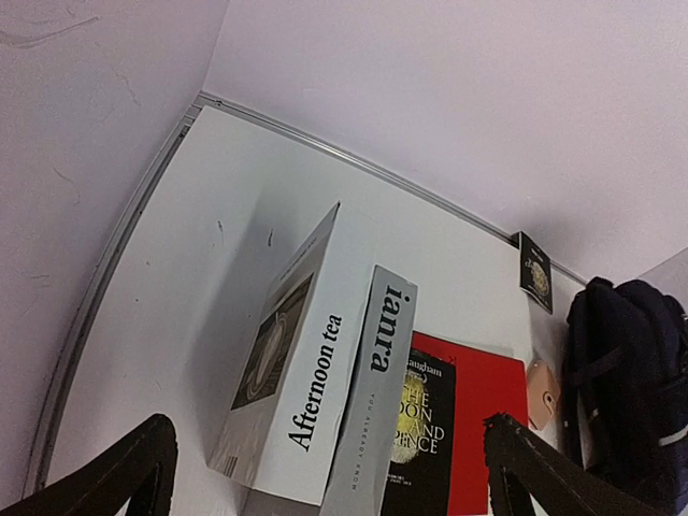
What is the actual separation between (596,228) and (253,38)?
772 millimetres

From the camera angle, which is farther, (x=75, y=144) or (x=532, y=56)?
(x=532, y=56)

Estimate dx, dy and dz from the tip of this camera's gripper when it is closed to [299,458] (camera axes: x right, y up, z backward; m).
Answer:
(-0.020, -0.066, -0.091)

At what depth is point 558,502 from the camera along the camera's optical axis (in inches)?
2.14

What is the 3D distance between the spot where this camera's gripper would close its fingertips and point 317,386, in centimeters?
12.3

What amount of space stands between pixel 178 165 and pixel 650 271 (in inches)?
44.96

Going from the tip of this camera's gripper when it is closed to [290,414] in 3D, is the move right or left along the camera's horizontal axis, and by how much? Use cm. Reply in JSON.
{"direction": "left", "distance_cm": 2.6}

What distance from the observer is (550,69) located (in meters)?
0.42

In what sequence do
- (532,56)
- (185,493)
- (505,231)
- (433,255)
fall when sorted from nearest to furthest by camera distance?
(185,493)
(532,56)
(433,255)
(505,231)

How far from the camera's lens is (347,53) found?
46.0 centimetres

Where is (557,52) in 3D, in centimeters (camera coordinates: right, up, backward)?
(31.3, 28.0, -39.7)

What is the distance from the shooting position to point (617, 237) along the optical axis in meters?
0.68

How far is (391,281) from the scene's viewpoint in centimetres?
28.0

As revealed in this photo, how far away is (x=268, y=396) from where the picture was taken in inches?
8.61

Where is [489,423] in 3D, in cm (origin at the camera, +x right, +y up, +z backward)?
(21.0, -23.3, -43.0)

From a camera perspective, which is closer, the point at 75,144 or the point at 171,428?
the point at 171,428

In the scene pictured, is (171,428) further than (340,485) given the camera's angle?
No

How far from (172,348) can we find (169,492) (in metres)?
0.27

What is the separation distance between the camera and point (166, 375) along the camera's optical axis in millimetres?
307

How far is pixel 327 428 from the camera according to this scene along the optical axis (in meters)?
0.20

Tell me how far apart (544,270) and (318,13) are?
2.162 feet

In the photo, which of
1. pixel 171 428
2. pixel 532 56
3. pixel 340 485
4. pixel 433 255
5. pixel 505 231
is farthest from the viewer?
pixel 505 231

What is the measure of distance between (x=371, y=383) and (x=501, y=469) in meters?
0.16

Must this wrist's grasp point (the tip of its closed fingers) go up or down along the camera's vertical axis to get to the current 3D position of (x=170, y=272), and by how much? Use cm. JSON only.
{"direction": "up", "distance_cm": 3.0}

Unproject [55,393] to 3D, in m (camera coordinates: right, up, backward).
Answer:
(-0.257, -0.131, -0.251)

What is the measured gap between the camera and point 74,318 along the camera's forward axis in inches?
11.54

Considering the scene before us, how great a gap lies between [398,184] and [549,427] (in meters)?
0.50
